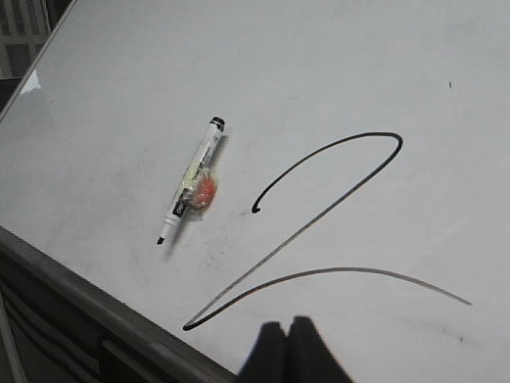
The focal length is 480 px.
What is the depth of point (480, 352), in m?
0.279
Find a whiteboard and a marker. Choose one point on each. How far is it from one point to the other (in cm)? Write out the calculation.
Whiteboard: pixel (482, 211), depth ≈ 31.3 cm
Marker: pixel (205, 151), depth ≈ 47.0 cm
Offset across the image ≈ 21.7 cm
Depth offset = 47.0 − 31.3 = 15.7 cm
Total distance = √(offset across the image² + depth offset²) = √(21.7² + 15.7²) = 26.8 cm
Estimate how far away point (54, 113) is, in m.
0.742
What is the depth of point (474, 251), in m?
0.304
